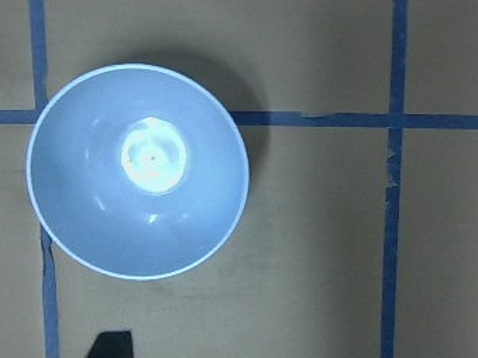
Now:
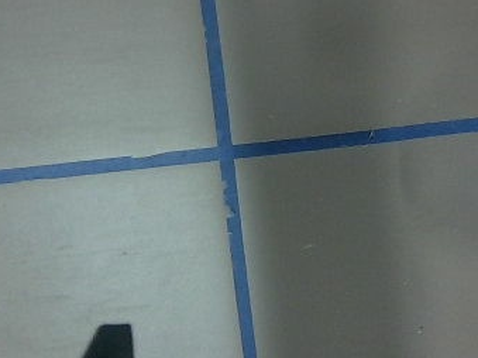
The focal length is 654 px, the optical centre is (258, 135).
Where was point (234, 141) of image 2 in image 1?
[406, 110]
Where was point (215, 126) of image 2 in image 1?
[389, 92]
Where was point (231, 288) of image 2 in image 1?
[379, 259]
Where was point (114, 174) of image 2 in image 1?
[282, 128]
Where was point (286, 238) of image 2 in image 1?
[443, 215]
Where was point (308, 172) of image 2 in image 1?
[474, 151]
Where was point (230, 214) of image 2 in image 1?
[390, 184]
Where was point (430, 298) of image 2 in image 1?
out of view
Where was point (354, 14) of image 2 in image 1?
out of view
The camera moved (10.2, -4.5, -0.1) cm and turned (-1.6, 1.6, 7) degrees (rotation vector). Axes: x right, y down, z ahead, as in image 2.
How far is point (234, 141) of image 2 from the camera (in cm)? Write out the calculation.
Match in image 1: (406, 110)
Lens distortion: small
Without the rotation = (406, 110) rotated by (1.6, -1.6, -7) degrees = (382, 75)
Parallax in x = 382 − 234 = 148 px
Pixels from centre = 382 − 258 = 124 px
Depth = (focal length × move right − pixels from centre × move ahead) / parallax = (654 × 10.2 − 124 × (-0.1)) / 148 = (6670.8 − (-12.4)) / 148 = 6683.2 / 148 = 45.2 cm
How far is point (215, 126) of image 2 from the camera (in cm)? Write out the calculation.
Match in image 1: (389, 92)
Lens distortion: small
Without the rotation = (389, 92) rotated by (1.6, -1.6, -7) degrees = (363, 59)
Parallax in x = 363 − 215 = 148 px
Pixels from centre = 363 − 258 = 105 px
Depth = (focal length × move right − pixels from centre × move ahead) / parallax = (654 × 10.2 − 105 × (-0.1)) / 148 = (6670.8 − (-10.5)) / 148 = 6681.3 / 148 = 45.1 cm
